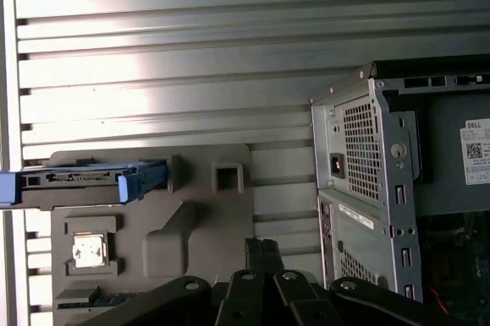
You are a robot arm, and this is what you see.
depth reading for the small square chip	0.35m
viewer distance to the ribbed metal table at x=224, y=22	0.38m
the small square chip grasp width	0.04m
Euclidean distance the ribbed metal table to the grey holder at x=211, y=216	0.22m
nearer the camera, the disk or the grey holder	The disk
